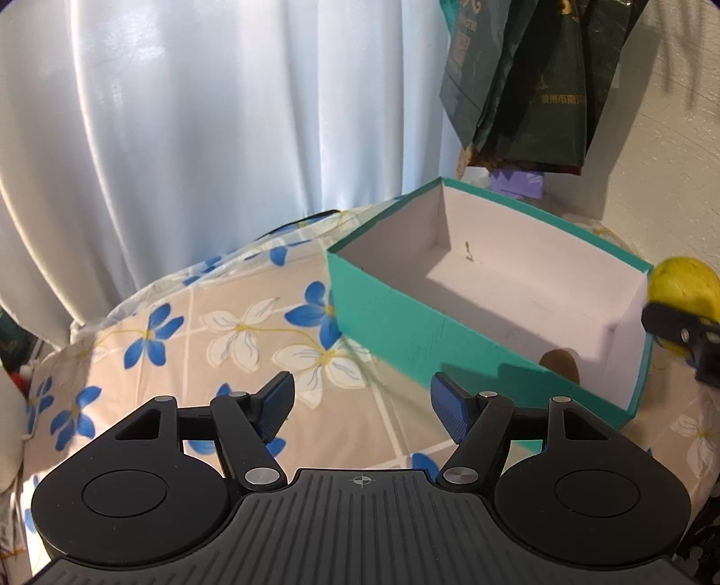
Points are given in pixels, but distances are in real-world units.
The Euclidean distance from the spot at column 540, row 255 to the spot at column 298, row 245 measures 0.325 meters.
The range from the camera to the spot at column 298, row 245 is 0.470 meters.
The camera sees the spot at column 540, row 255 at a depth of 0.366 meters.
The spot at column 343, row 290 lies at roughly 0.314 meters from the camera.
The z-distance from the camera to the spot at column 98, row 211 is 0.365 meters.
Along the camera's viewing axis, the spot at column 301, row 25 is 0.350 meters out.
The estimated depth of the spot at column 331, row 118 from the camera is 0.468 meters.
